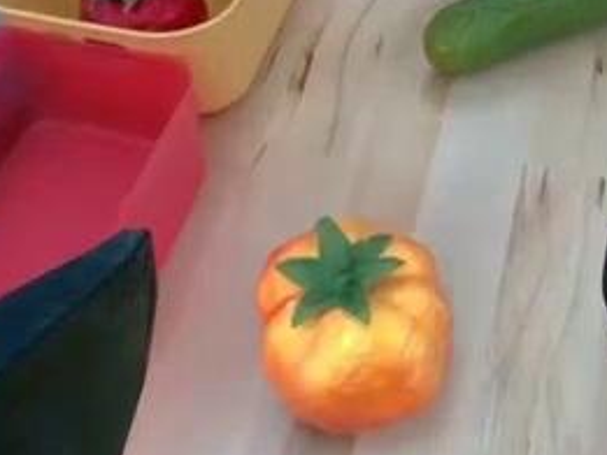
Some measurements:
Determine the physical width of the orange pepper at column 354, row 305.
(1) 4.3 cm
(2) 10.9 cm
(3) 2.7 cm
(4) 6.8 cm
4
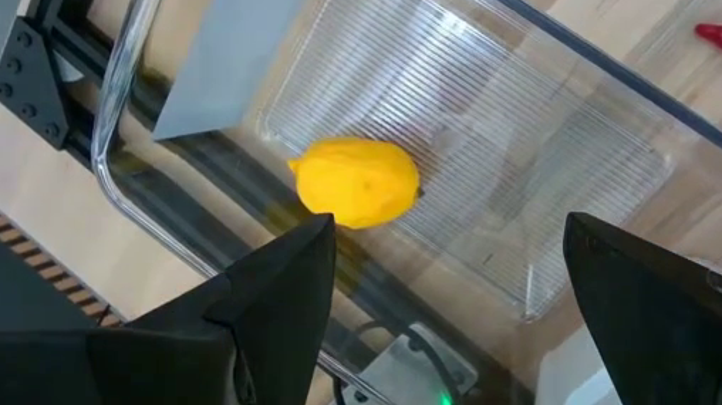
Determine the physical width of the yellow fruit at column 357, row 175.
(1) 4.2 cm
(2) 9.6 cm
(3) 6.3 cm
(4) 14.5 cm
3
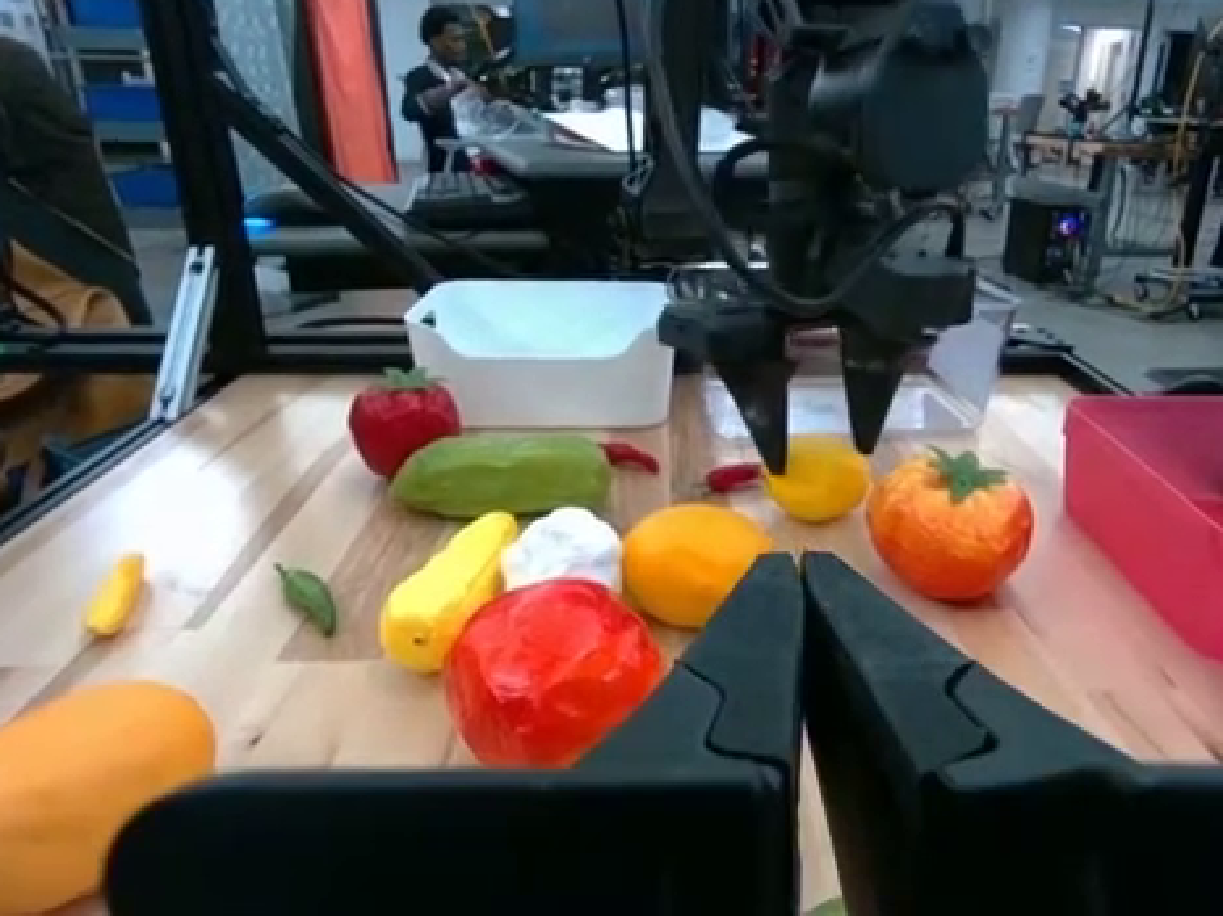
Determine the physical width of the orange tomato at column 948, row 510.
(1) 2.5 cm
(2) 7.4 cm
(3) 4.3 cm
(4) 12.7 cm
2
